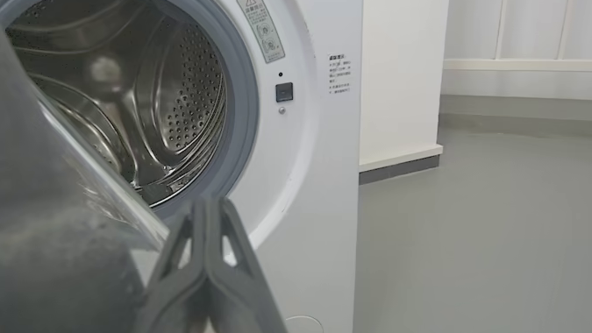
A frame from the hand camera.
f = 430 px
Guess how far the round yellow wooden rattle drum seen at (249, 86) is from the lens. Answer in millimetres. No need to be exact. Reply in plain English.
I can't tell, because I don't see any round yellow wooden rattle drum.

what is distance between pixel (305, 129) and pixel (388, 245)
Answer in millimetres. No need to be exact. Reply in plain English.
In the real scene, pixel (305, 129) and pixel (388, 245) are separated by 598mm, point to point.

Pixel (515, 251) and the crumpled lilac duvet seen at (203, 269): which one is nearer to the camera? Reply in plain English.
I can't answer that: there isn't a crumpled lilac duvet in the photo.

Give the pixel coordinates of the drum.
(125, 104)

